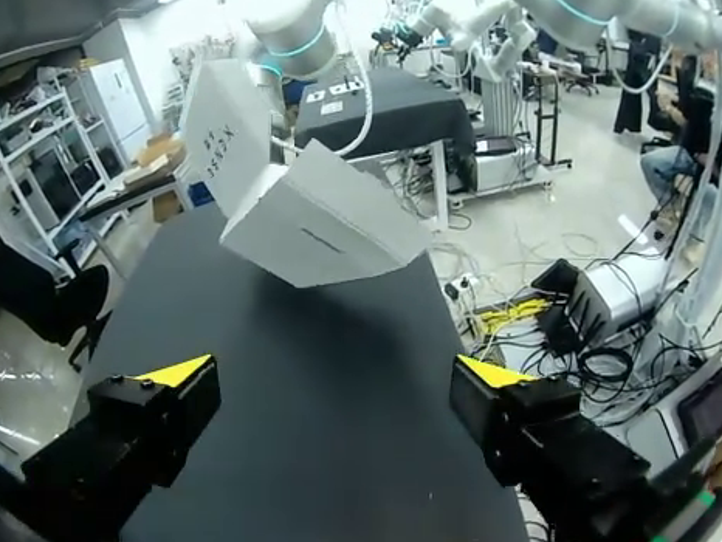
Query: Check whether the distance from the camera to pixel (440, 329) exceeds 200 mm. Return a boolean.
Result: True
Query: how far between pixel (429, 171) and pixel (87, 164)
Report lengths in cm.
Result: Close to 333.7 cm.
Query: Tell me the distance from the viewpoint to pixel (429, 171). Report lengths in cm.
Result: Maybe 211.5 cm.
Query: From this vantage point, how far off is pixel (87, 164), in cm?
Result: It's 236.6 cm away.
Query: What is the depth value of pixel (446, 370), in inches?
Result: 15.3 in or so.
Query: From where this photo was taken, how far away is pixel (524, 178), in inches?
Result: Depth: 69.8 in.
